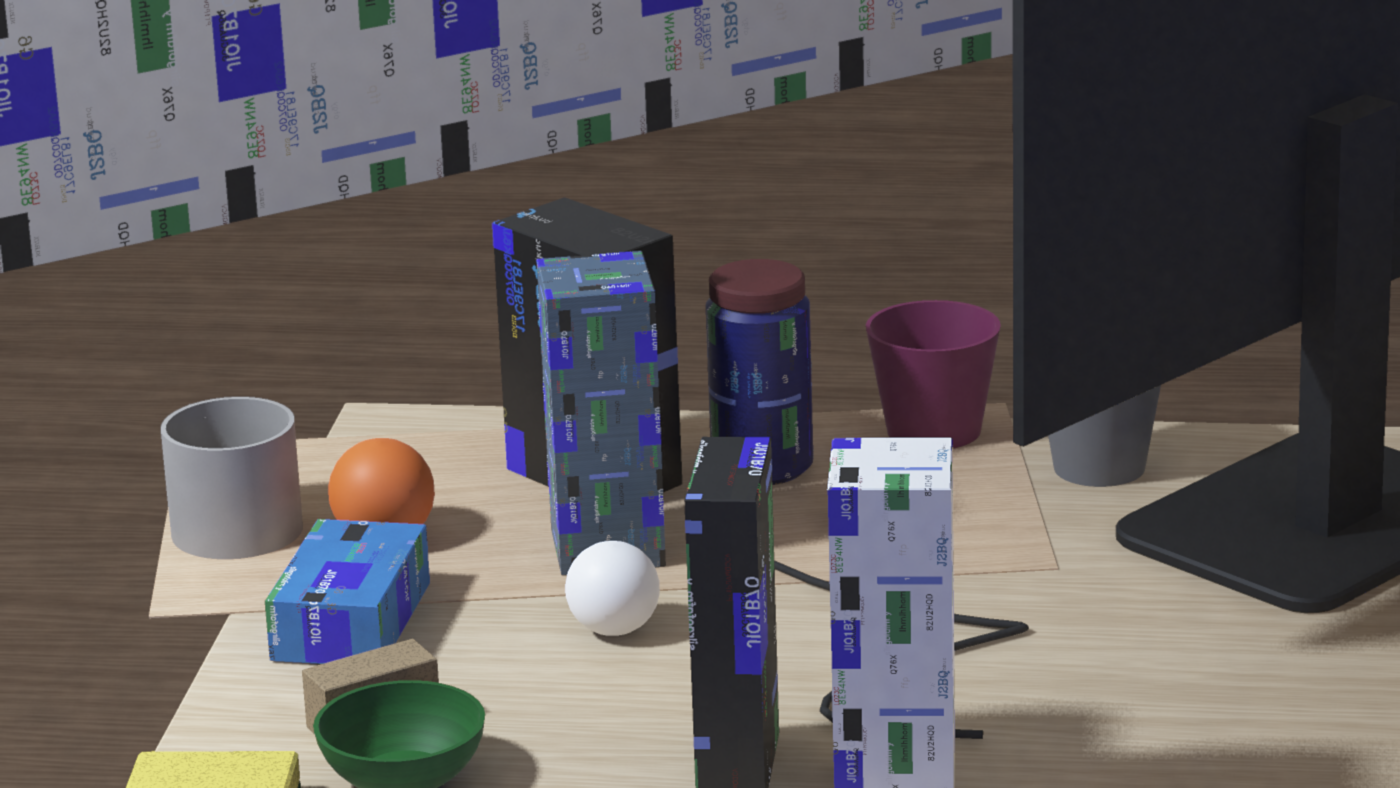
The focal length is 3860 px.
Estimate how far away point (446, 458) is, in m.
2.573
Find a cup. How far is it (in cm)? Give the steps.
Pixel: (933, 367)
Opposite edges: (872, 360), (989, 381)
Span in the image = √((989 - 872)² + (381 - 360)²) = 119 px
Actual span ≈ 7.8 cm
Depth = focal length · actual span / span in the image = 3860 · 7.8 / 119 = 253.0 cm
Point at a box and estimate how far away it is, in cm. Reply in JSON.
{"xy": [732, 612], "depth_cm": 208.4}
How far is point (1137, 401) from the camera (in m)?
2.471
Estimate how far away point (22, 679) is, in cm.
401.0
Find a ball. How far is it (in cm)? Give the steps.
Pixel: (612, 588)
Opposite edges: (579, 555), (645, 621)
Span in the image = √((645 - 579)² + (621 - 555)²) = 93 px
Actual span ≈ 5.6 cm
Depth = focal length · actual span / span in the image = 3860 · 5.6 / 93 = 232.4 cm
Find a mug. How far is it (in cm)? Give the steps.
Pixel: (232, 477)
Opposite edges: (166, 483), (298, 472)
Span in the image = √((298 - 166)² + (483 - 472)²) = 132 px
Actual span ≈ 8.3 cm
Depth = focal length · actual span / span in the image = 3860 · 8.3 / 132 = 242.7 cm
